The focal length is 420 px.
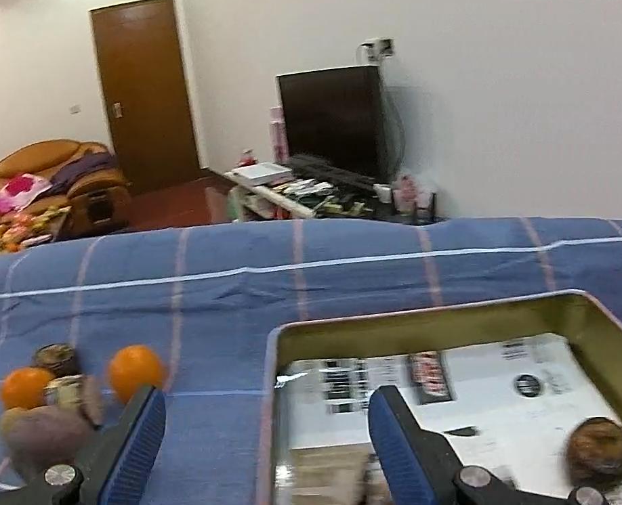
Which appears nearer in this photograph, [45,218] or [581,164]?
[581,164]

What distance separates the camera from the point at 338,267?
0.283 metres

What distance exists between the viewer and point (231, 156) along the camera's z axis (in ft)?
11.641

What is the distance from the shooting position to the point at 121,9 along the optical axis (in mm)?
3416

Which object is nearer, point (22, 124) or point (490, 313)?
point (490, 313)

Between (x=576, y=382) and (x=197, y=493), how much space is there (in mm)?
227

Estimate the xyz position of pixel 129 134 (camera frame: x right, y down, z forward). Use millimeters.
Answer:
(-1817, -1241, 3846)

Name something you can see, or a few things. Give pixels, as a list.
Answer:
- pink tin [484,456]

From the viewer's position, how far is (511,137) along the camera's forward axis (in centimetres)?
111.5

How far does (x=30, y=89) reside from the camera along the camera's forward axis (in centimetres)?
318.2

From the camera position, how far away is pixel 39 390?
0.214 metres

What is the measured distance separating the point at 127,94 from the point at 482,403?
14.296ft

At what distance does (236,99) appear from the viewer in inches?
120.29

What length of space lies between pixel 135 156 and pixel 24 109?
1311mm

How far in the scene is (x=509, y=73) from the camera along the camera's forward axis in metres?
1.045

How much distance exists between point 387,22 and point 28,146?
337.3 cm

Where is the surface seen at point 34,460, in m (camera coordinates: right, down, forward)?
(-0.128, 0.096, 0.145)

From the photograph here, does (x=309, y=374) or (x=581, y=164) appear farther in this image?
(x=581, y=164)
